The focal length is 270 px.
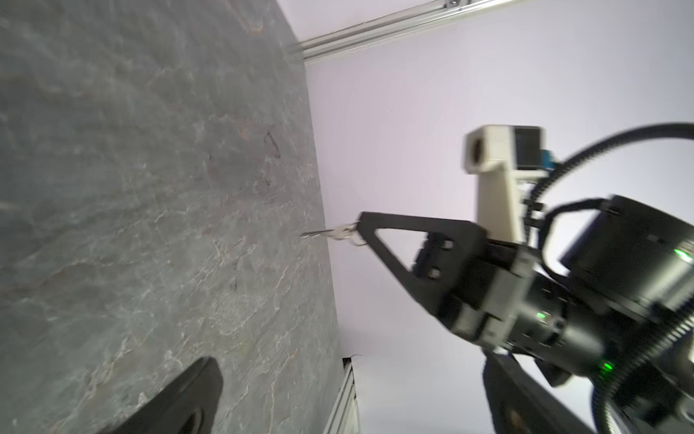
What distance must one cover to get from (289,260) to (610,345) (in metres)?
0.333

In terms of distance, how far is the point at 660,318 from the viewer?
0.170 meters

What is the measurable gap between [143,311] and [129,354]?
22 mm

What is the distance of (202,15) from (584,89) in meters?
0.731

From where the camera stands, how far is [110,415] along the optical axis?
138 millimetres

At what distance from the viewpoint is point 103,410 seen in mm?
136

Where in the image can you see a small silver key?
(332, 233)

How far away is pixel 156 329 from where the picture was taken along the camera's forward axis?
171 mm

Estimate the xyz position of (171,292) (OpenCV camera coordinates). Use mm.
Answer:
(-121, 49, 185)

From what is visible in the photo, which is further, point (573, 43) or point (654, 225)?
point (573, 43)

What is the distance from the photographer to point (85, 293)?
0.136 m

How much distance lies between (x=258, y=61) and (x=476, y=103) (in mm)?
486

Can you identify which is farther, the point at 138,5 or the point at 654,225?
the point at 138,5

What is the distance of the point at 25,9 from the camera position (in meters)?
0.130

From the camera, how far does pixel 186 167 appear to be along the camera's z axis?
0.216 metres

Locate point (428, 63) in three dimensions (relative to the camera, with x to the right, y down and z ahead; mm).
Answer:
(194, -340, 644)

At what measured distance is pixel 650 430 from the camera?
0.584 feet

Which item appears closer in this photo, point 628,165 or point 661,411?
point 661,411
